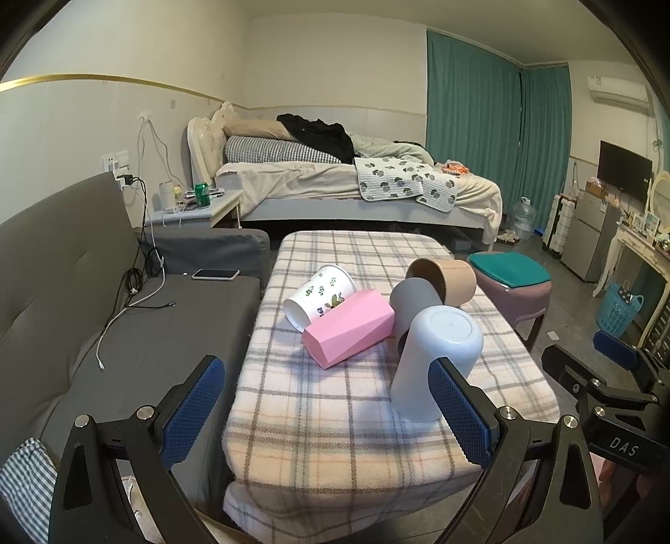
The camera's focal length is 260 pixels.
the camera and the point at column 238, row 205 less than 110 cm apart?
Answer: nope
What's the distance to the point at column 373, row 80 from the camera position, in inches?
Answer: 87.3 in
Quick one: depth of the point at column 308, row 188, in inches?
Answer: 57.7 in
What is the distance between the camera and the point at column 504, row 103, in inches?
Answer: 85.4 in
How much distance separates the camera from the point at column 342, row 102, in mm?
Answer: 2371 mm
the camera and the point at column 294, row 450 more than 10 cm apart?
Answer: yep
